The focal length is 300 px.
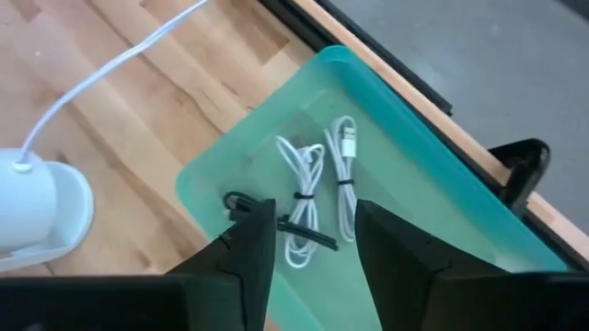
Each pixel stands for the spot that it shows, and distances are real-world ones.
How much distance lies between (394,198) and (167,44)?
295 millimetres

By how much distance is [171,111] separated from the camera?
12.75 inches

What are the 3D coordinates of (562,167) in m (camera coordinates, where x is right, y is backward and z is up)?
(0.969, -1.064, -0.014)

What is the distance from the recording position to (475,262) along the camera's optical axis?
0.208 feet

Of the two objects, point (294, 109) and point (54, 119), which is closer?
point (294, 109)

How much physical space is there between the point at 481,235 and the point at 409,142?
0.11 meters

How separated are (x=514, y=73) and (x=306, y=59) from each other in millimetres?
1198

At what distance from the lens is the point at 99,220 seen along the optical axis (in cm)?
31.3

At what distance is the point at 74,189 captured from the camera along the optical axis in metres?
0.30

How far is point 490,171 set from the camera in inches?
10.94

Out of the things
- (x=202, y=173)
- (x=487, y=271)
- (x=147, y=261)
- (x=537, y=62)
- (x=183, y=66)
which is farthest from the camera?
(x=537, y=62)

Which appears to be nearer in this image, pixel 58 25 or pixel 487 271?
pixel 487 271

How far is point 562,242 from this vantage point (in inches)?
10.28

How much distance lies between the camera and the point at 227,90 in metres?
0.32

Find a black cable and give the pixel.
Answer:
(237,202)

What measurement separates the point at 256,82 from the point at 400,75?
15.0 centimetres

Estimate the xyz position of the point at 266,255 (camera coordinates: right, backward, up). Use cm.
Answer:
(-0.7, -8.1, -2.4)

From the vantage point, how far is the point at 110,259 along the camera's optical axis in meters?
0.31
